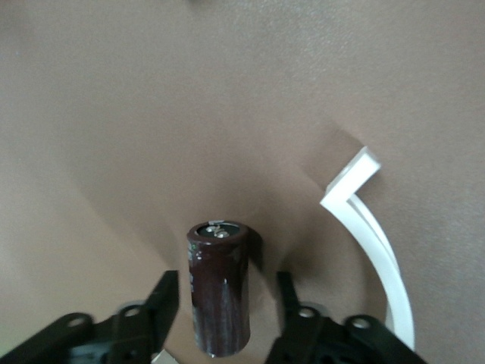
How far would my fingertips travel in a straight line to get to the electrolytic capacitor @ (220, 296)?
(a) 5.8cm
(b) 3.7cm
b
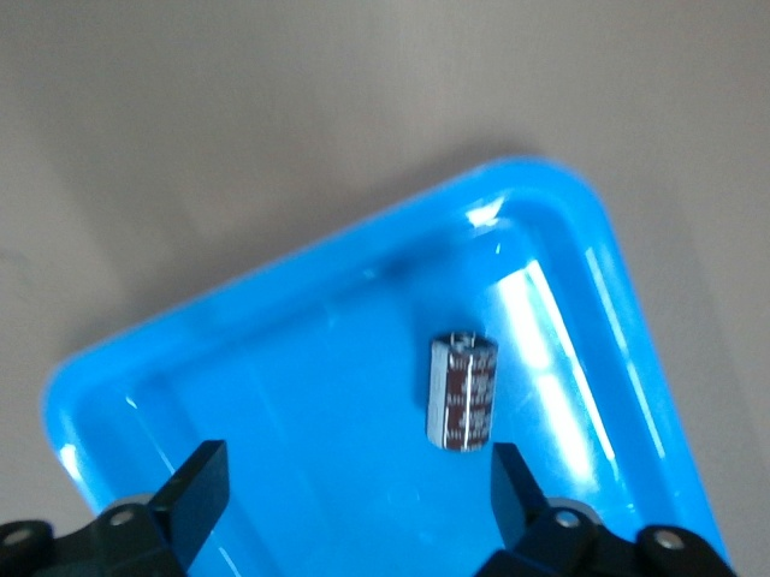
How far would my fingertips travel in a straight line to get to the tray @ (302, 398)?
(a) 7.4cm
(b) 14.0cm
a
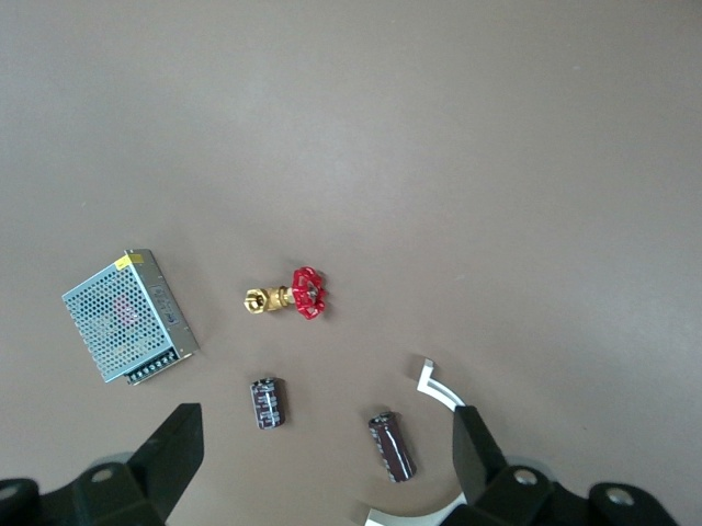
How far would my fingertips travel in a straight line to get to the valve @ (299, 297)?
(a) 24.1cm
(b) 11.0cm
a
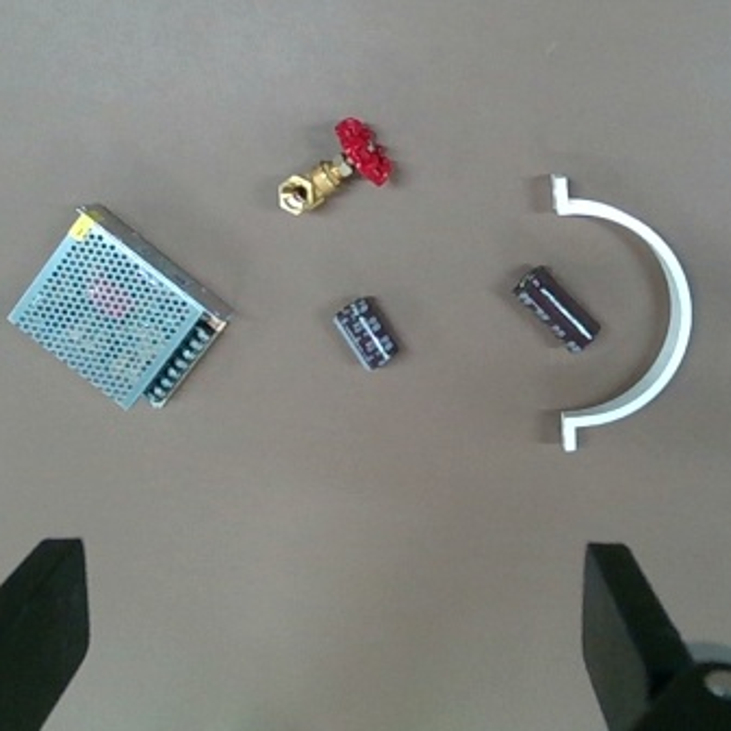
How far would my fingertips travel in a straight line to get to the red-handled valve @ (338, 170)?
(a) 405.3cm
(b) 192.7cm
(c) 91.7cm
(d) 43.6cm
d
